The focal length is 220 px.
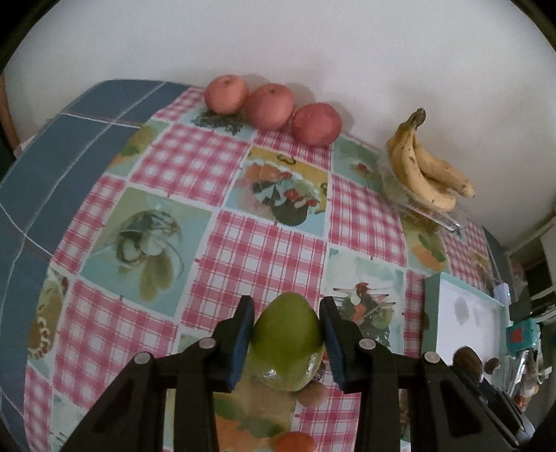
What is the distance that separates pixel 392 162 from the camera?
0.924ft

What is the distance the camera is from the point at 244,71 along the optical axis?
331 mm

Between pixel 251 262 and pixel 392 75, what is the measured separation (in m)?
0.376

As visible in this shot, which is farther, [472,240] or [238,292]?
[472,240]

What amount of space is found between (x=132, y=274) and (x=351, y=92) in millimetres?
418

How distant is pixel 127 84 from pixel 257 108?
0.331 m

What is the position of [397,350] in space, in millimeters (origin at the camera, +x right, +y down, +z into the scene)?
(139, 142, 201)

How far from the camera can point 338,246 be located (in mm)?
245

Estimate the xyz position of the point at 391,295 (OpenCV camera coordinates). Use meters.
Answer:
(0.138, 0.083, 0.235)

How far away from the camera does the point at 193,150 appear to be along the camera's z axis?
0.854ft

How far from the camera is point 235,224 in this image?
0.742ft

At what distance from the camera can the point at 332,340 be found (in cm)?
8.2

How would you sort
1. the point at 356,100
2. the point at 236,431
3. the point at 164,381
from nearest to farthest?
the point at 164,381, the point at 236,431, the point at 356,100

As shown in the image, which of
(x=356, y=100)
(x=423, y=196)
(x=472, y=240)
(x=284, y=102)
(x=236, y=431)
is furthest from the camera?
(x=472, y=240)

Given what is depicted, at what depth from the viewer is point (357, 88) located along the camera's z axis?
319mm

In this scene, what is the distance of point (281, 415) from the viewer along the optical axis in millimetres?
142

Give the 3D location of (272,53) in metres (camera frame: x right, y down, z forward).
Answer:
(-0.012, -0.299, 0.299)

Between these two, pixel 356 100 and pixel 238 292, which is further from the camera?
pixel 356 100

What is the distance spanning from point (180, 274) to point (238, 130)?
0.226 m

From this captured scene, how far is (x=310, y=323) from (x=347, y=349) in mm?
31

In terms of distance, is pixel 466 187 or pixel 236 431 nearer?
pixel 236 431

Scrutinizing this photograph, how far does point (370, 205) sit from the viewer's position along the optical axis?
301 millimetres

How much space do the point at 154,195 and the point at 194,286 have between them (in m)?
0.112
